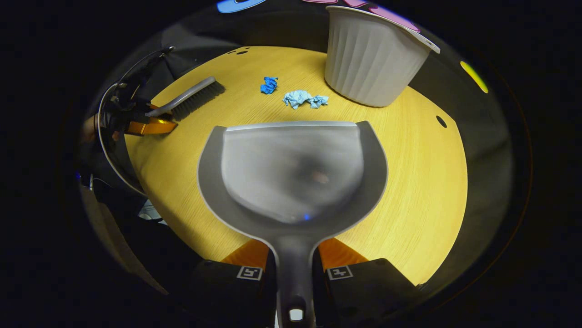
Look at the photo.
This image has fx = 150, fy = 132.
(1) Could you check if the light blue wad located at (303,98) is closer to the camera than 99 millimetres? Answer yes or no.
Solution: no
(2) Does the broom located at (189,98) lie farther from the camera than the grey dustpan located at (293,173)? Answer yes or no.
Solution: yes
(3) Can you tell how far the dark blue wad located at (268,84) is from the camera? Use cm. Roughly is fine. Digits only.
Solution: 26
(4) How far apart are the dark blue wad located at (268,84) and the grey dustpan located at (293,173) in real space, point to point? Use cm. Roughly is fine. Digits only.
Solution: 23
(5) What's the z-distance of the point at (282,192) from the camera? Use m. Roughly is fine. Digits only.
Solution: 0.16
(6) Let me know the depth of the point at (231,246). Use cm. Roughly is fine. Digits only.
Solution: 16
